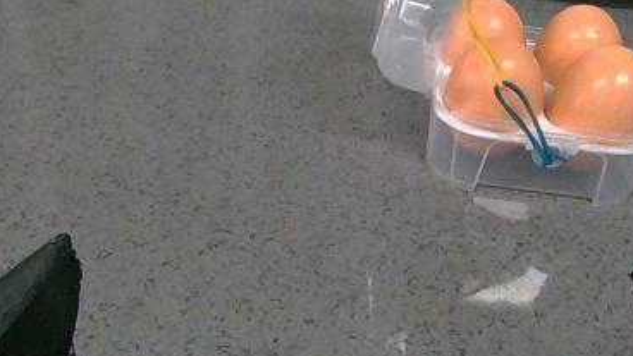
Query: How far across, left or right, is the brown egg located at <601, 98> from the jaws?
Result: right: 12.1 centimeters
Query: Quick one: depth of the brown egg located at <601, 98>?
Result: 29.2 centimeters
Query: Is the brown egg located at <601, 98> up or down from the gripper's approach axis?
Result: down
